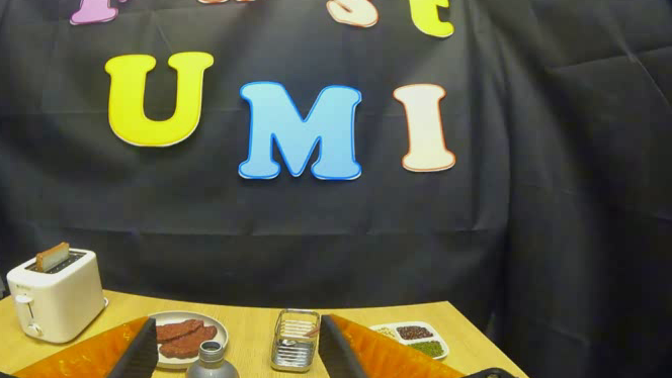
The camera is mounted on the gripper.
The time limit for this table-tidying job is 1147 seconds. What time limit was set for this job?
The time limit is 1147 seconds.
Answer this for the image: the point at (268, 94) closer to the camera than the point at (294, 342)? (Y/N)
N
depth of the point at (469, 93)
Measure in millimetres. Use a full sentence.
Measured from the camera, the point at (469, 93) is 995 millimeters away.
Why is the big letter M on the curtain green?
The letter M is actually blue, not green.
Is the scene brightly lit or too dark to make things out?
Bright and clear.
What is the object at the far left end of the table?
It is a white toaster with a slice of bread sticking out.
